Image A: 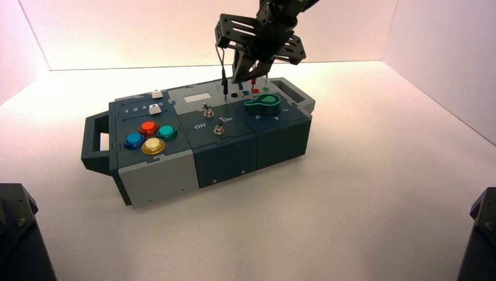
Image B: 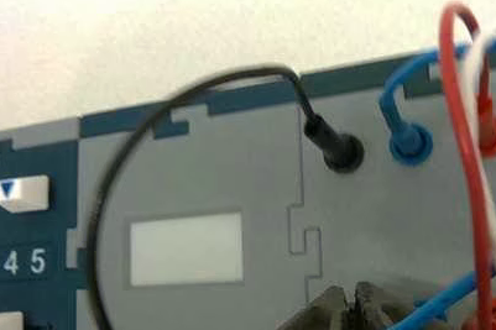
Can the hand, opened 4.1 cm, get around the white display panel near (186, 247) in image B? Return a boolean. True
